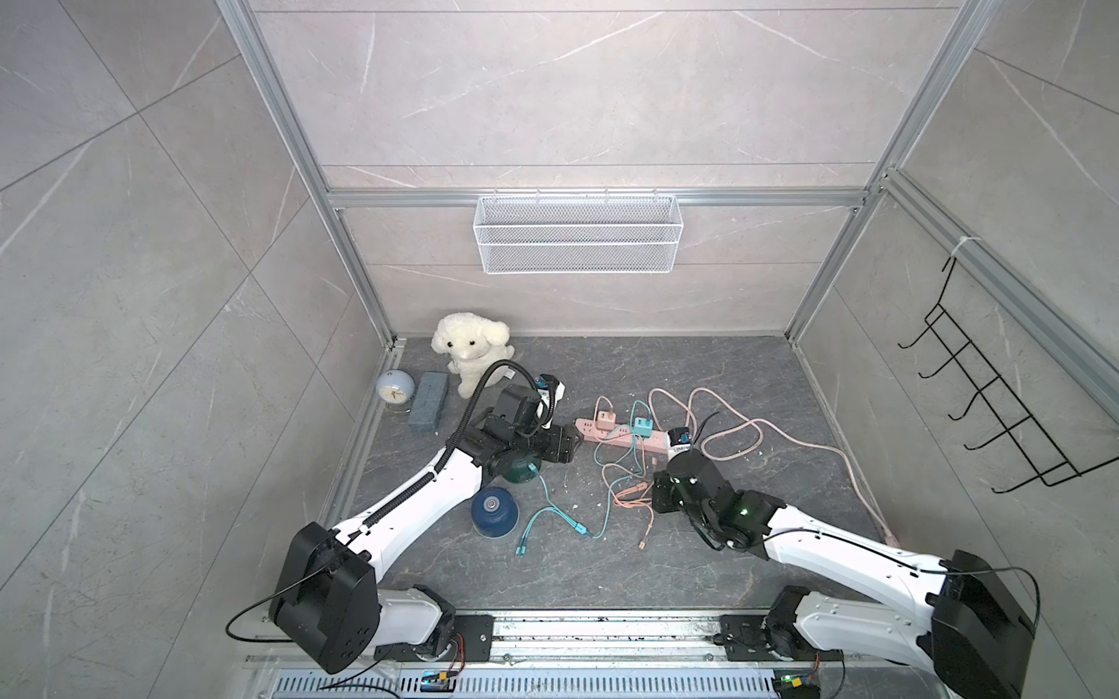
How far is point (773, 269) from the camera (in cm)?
110.4
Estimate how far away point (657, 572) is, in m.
0.83
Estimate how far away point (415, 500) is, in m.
0.49
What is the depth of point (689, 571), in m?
0.83
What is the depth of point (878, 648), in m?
0.52
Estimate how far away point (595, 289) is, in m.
1.15
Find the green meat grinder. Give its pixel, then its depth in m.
(516, 470), 0.846 m
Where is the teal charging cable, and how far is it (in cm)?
(580, 529), 86.8 cm
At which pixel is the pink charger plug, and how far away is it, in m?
(606, 420), 0.968 m
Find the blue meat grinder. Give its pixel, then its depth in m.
(494, 512), 0.787 m
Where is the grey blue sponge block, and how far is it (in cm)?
(429, 394), 106.4 cm
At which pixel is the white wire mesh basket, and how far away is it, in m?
(536, 241), 0.956 m
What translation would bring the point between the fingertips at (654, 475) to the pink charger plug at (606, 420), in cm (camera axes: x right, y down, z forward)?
-8.4, -9.3, 12.4
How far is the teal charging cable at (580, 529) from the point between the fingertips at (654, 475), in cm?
18.8
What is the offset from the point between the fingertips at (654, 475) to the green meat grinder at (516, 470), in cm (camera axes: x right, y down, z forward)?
-27.4, -0.9, 0.2
